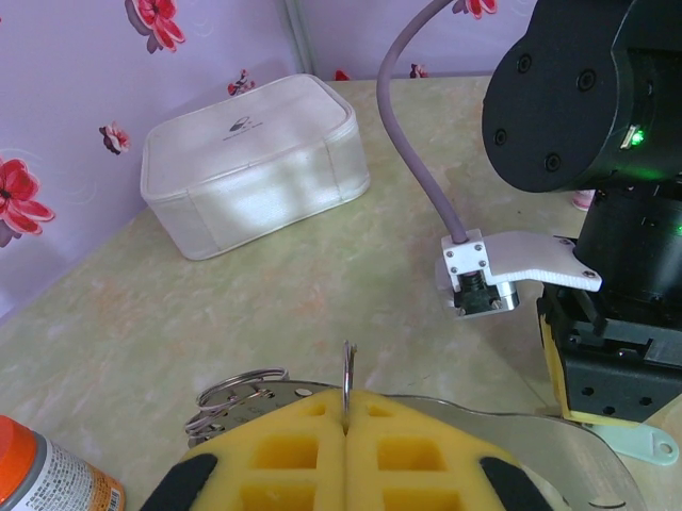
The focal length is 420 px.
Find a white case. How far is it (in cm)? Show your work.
Location: (242, 167)
Edge pixels: (149, 204), (357, 126)
Size in the image = √((357 - 149)² + (204 - 126)²) = 222 px
Physical size ≈ 24.0 cm
Depth = focal length × physical size / size in the image = 420 × 24.0 / 222 = 45.4 cm
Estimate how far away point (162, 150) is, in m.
0.52
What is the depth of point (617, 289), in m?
0.19
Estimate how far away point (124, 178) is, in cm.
61.3
